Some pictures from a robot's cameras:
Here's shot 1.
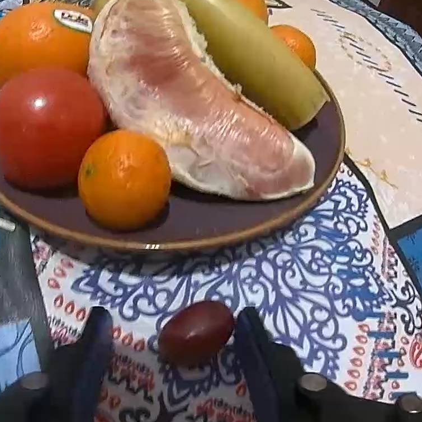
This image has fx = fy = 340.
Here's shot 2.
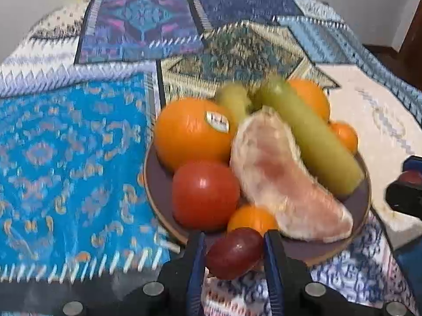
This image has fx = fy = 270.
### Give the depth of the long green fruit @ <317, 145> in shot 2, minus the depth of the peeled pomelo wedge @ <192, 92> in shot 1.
7.8 cm.

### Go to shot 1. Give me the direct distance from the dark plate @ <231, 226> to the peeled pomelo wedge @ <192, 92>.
Roughly 5.2 cm.

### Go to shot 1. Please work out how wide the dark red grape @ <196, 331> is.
Roughly 2.0 cm.

